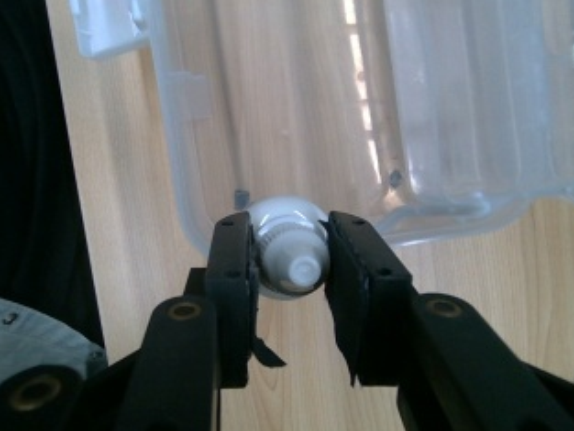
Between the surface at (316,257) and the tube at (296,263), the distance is 0.005 metres.
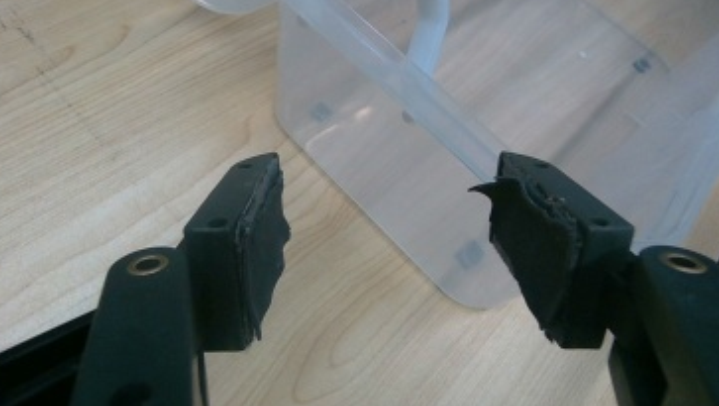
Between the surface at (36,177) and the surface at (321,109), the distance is 0.142 metres.
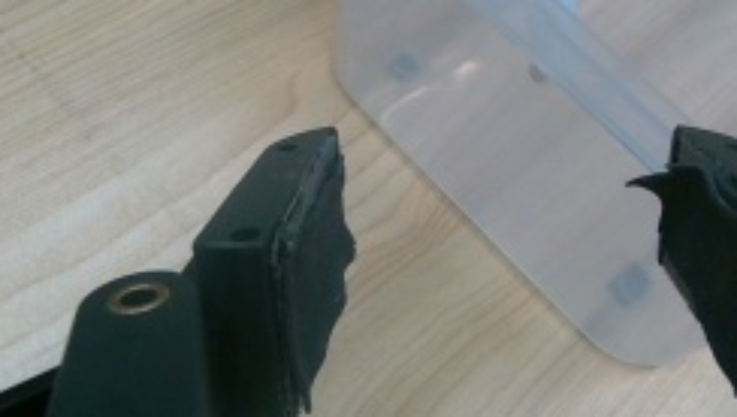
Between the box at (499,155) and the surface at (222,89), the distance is 0.109 metres.
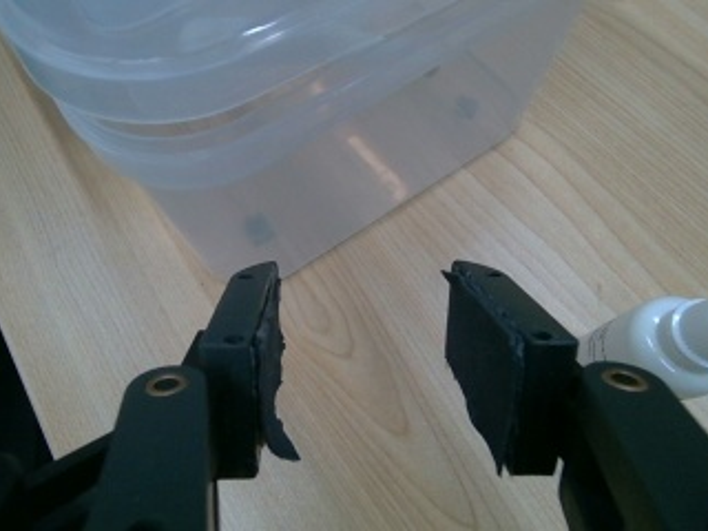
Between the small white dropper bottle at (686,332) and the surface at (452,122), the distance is 0.102 metres.
